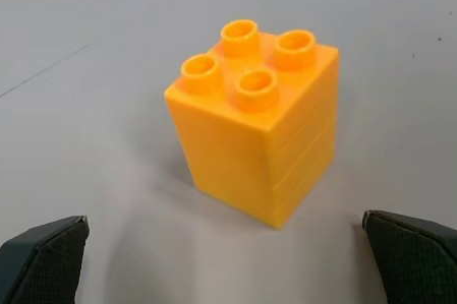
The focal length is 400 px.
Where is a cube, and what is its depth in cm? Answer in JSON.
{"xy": [258, 121], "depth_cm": 8.2}
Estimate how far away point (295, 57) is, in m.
0.09
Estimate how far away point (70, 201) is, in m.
0.13
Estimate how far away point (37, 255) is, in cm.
7.1
